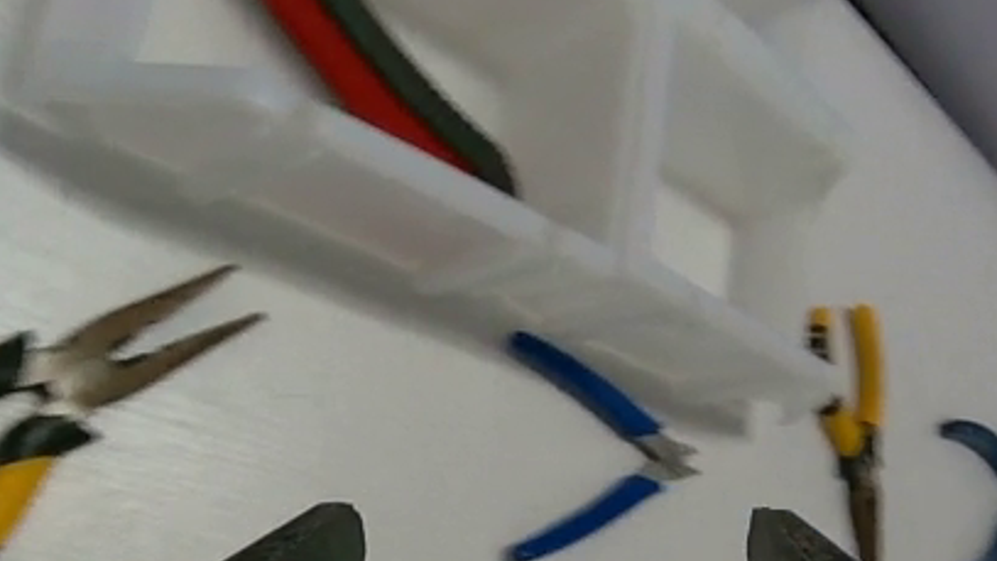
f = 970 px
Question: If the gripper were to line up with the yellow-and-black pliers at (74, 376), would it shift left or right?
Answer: Left

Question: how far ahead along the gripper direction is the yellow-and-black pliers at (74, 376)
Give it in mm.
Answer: 100 mm

